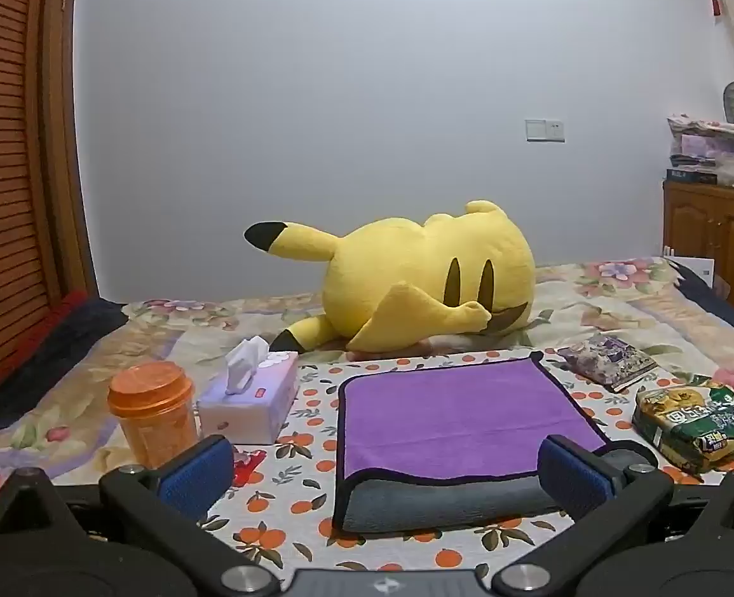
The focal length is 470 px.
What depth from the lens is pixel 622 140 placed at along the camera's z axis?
1755 millimetres

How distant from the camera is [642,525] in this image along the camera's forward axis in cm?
7.0

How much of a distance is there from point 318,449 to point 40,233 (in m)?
0.78

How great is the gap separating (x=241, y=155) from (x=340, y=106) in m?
0.43

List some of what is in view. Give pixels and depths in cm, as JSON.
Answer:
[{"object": "yellow plush", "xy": [417, 278], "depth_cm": 79.1}, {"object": "tissue box", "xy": [251, 398], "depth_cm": 51.1}, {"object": "purple towel", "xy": [461, 418], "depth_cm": 53.6}, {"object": "orange cup", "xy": [153, 414], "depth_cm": 35.9}, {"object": "purple packet", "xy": [607, 362], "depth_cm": 59.2}, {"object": "green snack bag", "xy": [700, 421], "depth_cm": 39.4}]

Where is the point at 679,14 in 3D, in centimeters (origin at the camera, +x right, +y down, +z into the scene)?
(144.2, -138.0, 156.5)

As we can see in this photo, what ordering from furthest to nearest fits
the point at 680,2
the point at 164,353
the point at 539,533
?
the point at 680,2, the point at 164,353, the point at 539,533

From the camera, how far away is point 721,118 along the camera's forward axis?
1682mm

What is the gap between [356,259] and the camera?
31.51 inches

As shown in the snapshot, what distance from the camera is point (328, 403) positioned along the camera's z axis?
2.004ft

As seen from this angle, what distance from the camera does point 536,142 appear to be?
177.1 centimetres

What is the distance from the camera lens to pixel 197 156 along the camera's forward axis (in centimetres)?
177.2

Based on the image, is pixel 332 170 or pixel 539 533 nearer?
pixel 539 533

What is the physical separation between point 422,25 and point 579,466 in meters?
1.93

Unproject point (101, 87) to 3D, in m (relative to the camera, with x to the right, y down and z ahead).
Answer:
(-1.154, -0.928, 1.668)

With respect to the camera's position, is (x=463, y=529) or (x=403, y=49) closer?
(x=463, y=529)

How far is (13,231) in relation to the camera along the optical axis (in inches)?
28.95

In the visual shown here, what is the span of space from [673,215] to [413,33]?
4.433 ft
